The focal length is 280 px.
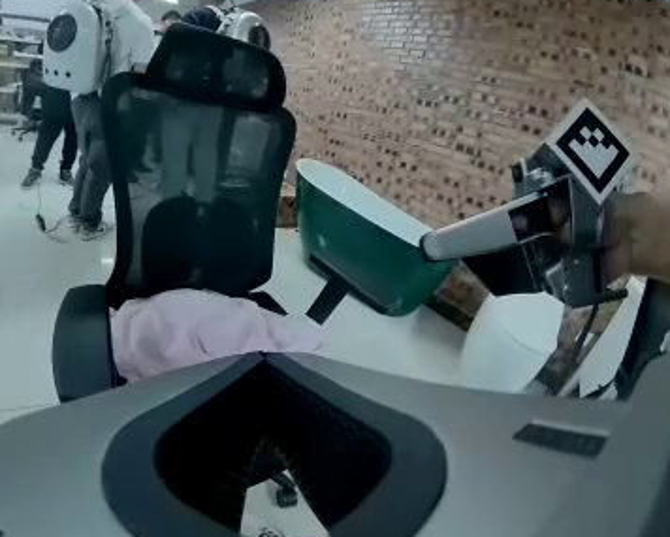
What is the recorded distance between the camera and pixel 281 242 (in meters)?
2.215

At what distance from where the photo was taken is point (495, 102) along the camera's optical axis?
5.660 feet

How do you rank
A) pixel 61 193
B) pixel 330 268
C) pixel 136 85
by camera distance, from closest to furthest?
pixel 136 85 → pixel 330 268 → pixel 61 193

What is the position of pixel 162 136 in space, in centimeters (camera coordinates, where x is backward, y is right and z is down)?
(-50.5, -37.7, -28.7)

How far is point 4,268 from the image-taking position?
2.727 ft

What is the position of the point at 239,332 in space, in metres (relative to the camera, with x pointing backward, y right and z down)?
(-0.574, -0.192, 0.139)

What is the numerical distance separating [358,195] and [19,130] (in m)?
4.363

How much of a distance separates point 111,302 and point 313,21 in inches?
131.21

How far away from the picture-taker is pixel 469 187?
6.474 ft

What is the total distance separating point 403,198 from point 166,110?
2.018 meters

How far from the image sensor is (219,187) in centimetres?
64.8

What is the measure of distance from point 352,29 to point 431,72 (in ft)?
3.232

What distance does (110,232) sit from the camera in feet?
4.750

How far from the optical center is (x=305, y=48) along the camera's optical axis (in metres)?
2.525

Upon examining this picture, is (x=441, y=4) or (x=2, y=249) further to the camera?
(x=441, y=4)

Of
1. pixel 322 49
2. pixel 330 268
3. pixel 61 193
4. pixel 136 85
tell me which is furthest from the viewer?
pixel 322 49

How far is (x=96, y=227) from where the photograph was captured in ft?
4.605

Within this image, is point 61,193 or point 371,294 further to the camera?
point 61,193

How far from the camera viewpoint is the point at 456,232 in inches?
9.25

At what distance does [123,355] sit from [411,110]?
238.8 cm

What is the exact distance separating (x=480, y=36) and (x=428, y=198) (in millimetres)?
1277

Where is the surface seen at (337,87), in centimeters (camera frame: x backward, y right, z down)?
(-240.2, 9.6, -171.2)

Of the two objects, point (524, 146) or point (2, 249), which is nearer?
point (2, 249)
